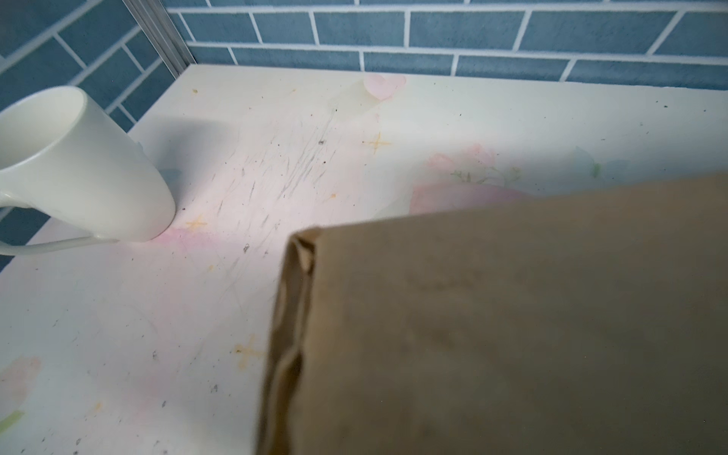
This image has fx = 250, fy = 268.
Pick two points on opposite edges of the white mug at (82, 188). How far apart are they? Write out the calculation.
Physical span ~ 14.7 cm
Edges: (71, 86), (89, 244)
Apparent span = sqrt((89 - 71)**2 + (244 - 86)**2) = 159 px
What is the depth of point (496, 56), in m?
0.306
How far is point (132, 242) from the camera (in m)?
0.252
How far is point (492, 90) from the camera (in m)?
0.283
